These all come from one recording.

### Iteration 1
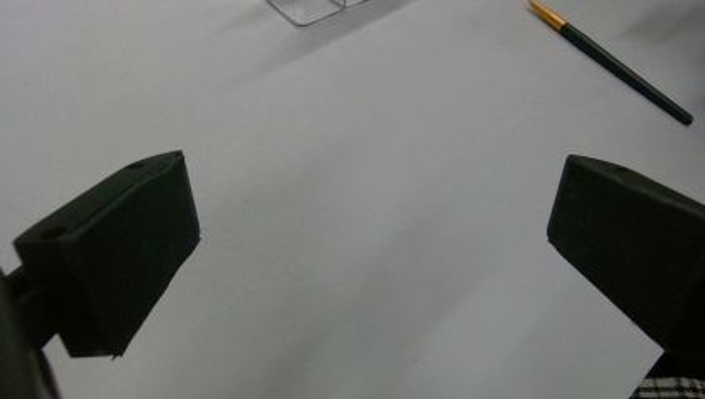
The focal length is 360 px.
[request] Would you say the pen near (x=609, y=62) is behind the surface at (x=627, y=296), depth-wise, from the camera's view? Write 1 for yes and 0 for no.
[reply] 1
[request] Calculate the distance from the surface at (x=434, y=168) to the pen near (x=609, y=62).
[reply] 6.4 in
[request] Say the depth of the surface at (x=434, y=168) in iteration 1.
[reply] 8.0 in

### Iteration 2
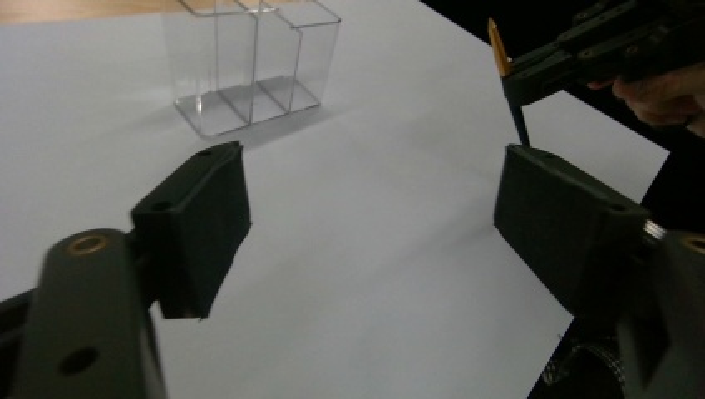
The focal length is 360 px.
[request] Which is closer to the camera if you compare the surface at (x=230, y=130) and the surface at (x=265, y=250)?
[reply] the surface at (x=265, y=250)

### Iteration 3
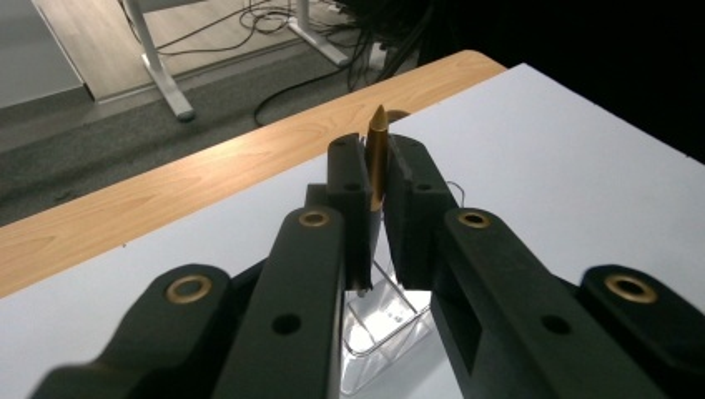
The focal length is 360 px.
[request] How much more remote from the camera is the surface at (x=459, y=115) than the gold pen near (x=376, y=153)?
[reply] 14.0 in
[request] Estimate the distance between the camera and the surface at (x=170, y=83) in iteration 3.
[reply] 57.4 in

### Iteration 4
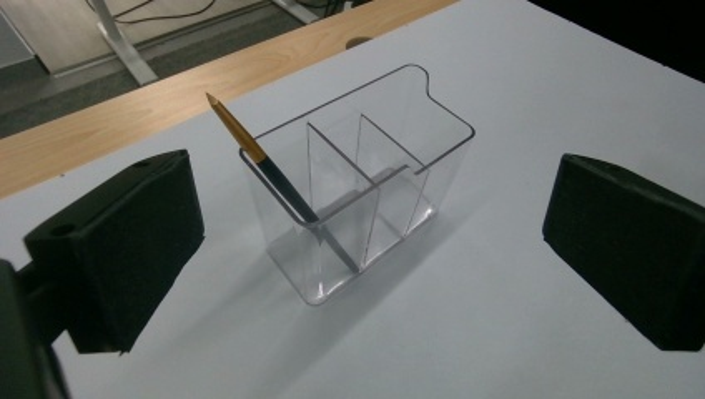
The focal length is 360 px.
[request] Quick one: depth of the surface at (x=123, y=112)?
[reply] 14.3 in
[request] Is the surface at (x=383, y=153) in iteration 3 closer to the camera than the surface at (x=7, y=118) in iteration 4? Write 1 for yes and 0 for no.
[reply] 1
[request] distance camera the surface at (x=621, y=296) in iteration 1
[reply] 2.6 in
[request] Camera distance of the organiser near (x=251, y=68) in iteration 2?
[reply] 10.7 in
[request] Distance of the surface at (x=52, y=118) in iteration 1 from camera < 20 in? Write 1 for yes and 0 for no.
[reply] 1
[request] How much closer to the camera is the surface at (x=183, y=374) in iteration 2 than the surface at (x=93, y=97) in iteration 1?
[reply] 2.1 in
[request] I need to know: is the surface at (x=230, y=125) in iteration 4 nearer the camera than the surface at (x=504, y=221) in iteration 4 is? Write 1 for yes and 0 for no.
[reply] 1
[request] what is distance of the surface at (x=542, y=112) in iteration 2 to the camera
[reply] 18.9 in
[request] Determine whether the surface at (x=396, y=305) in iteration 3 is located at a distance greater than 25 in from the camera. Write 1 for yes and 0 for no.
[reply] 0
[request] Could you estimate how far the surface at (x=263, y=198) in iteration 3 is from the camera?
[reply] 14.3 in
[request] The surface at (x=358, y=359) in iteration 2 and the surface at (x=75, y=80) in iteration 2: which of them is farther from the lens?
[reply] the surface at (x=75, y=80) in iteration 2
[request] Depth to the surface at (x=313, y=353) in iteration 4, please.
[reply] 8.6 in
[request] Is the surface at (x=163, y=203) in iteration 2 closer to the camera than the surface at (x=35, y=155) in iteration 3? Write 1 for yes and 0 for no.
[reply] 1
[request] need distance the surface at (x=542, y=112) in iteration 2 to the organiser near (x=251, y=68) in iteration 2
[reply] 15.4 in
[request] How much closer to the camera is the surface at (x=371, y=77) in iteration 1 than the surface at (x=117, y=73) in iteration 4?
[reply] 43.8 in
